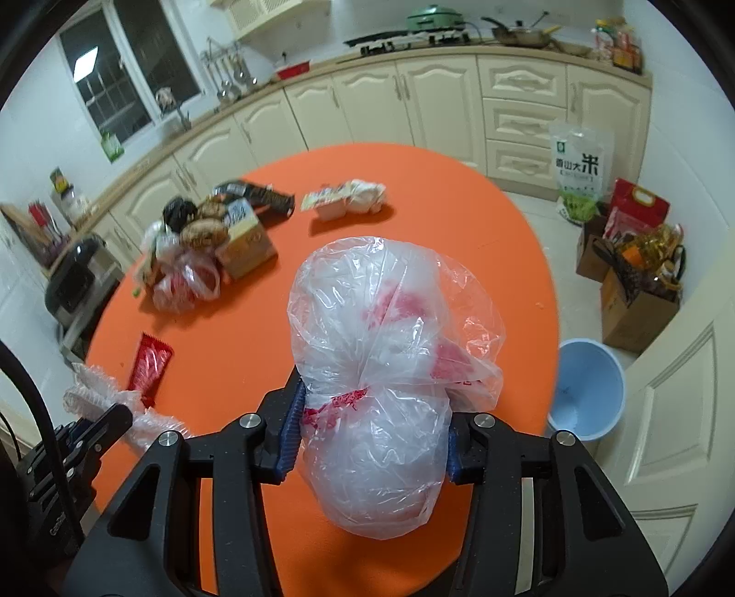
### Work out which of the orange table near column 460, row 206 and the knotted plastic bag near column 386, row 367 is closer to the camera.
knotted plastic bag

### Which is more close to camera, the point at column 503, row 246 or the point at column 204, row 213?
point at column 503, row 246

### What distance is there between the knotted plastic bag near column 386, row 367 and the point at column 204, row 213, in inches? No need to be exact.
9

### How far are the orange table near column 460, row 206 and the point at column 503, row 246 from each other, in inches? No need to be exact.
2

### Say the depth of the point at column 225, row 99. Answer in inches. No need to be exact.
59

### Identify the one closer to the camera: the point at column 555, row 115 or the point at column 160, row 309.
point at column 160, row 309

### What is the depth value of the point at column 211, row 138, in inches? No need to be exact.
44

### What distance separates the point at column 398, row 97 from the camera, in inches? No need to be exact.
45

